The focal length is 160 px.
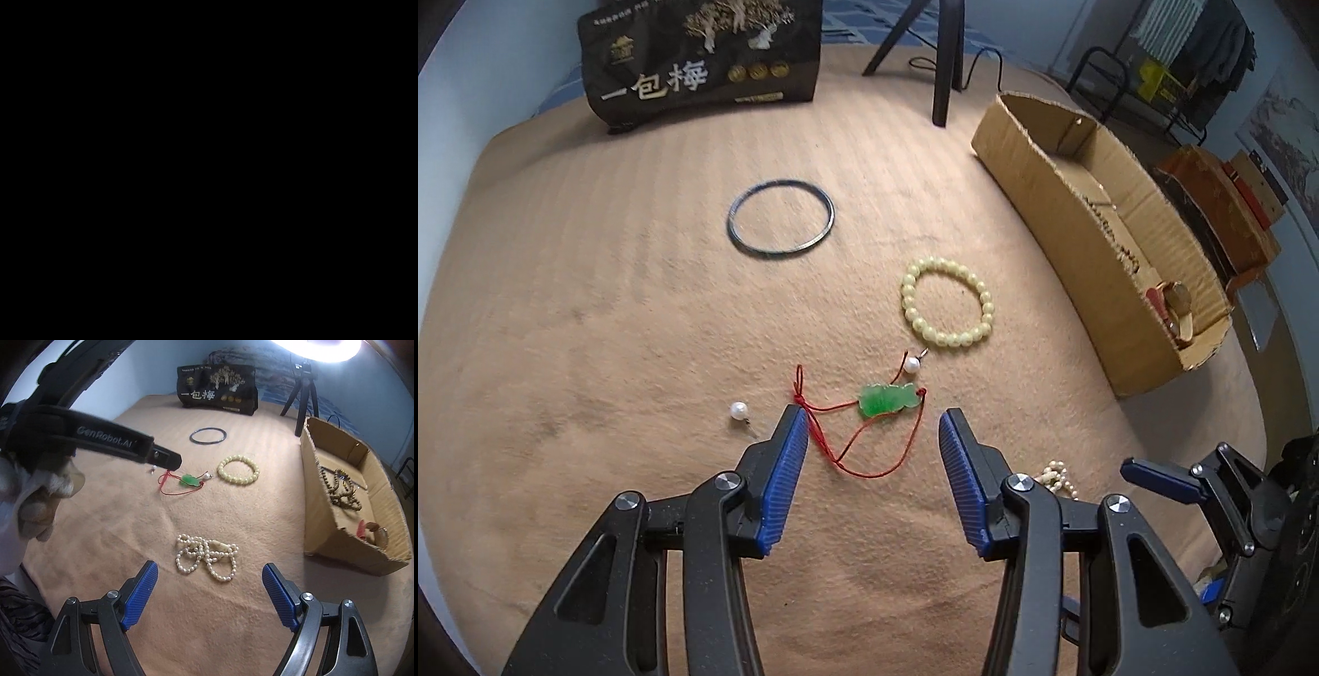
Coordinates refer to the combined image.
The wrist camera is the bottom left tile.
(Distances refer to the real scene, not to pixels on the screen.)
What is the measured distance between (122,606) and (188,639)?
86 mm

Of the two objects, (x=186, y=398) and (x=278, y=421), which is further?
(x=186, y=398)

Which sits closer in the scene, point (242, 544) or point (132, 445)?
point (132, 445)

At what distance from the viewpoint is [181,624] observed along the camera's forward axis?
0.12 m

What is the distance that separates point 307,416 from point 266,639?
0.61 metres

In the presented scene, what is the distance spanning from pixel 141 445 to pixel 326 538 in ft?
0.51

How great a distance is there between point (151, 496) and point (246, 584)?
16.1cm

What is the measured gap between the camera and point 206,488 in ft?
0.67

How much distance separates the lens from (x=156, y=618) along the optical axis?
125 millimetres

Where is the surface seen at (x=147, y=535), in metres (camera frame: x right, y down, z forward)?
(-0.070, 0.018, 0.173)

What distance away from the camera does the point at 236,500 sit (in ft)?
0.62

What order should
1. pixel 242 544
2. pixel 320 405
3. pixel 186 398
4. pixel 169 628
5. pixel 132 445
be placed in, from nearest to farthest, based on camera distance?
pixel 132 445, pixel 169 628, pixel 242 544, pixel 186 398, pixel 320 405

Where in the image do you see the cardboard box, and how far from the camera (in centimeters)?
(323,505), 11.4 centimeters

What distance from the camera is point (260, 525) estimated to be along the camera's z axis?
17.1 cm

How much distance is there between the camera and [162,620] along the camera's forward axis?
12.4 centimetres

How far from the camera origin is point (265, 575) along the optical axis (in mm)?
108

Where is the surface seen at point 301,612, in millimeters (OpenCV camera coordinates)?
(49, 49, 62)

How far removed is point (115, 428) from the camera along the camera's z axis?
65mm

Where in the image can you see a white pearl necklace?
[206,555]
